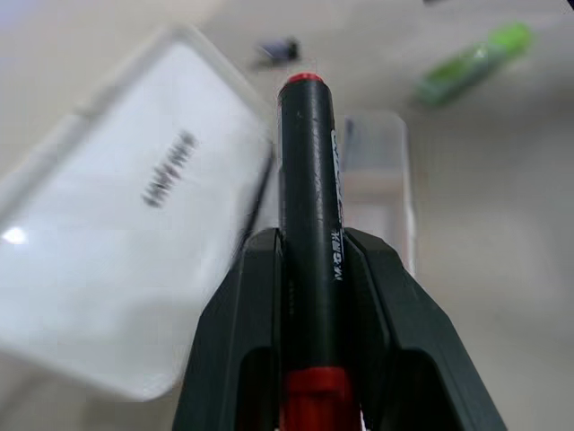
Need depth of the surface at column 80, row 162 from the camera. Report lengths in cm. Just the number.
14.0

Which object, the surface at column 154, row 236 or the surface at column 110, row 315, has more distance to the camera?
surface at column 154, row 236

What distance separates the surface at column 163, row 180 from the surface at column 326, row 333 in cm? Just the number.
12.3

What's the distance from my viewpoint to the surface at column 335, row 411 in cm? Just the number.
6.7

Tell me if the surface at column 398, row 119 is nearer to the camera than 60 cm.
yes

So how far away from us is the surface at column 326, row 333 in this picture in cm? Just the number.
7.3

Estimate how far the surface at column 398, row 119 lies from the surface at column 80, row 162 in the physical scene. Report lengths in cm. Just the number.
20.3

